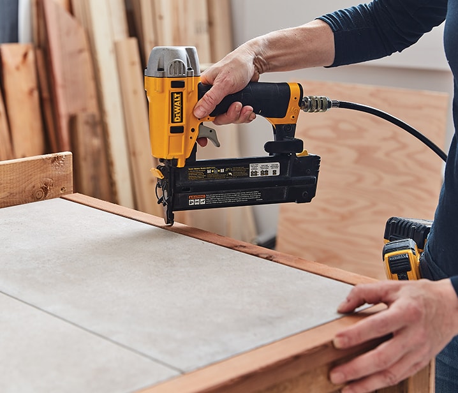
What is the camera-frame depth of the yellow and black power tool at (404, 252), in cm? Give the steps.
Opposite edges: (406, 218), (406, 280)
Real span across the view ~ 13.6 cm
Span in the image = 280 - 218 = 62 px
Focal length ~ 690 px
Distance = focal length * real span / span in the image = 690 * 13.6 / 62 = 151.4 cm
